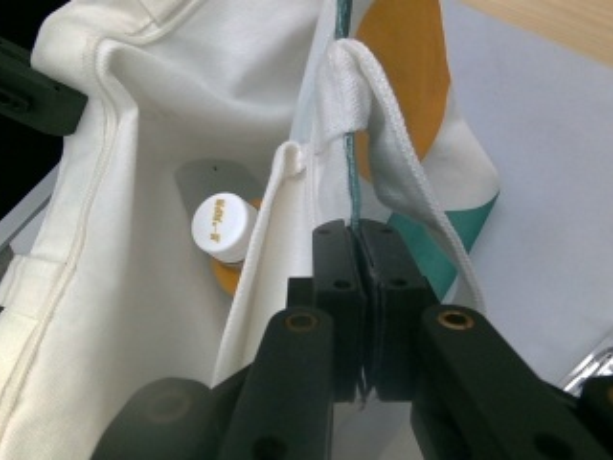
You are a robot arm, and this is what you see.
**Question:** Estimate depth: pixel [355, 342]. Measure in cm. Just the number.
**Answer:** 7.8

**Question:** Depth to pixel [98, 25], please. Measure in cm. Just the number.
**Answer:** 18.8

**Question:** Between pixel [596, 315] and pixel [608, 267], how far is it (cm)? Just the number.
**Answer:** 3.4

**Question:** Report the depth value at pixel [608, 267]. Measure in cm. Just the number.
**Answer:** 27.4

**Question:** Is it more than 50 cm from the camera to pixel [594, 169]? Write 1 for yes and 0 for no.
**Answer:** 0

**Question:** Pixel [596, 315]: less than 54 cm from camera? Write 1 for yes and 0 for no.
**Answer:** 1

